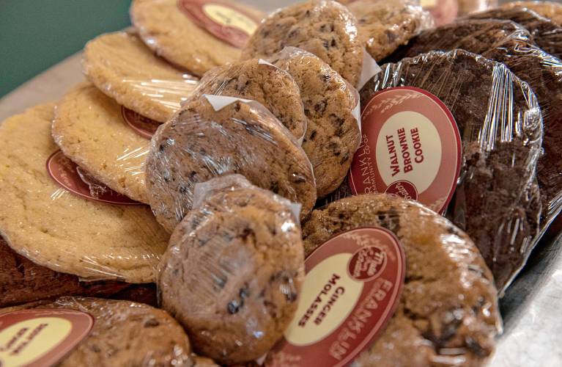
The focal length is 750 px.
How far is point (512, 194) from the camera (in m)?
0.333
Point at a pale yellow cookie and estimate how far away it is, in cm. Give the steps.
Location: (102, 140)
Endpoints: (67, 93), (147, 202)
Apparent span = sqrt((147 - 67)^2 + (202 - 93)^2) = 135 px
Physical span: about 7.6 cm
Depth = focal length * physical span / apparent span = 750 * 7.6 / 135 = 42.2 cm
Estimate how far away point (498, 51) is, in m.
0.389
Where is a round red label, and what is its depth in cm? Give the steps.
Location: (408, 148)
Endpoints: (387, 89), (434, 210)
Apparent span = sqrt((434 - 387)^2 + (210 - 89)^2) = 130 px
Physical span: about 6.3 cm
Depth = focal length * physical span / apparent span = 750 * 6.3 / 130 = 36.3 cm
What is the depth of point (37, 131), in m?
0.444
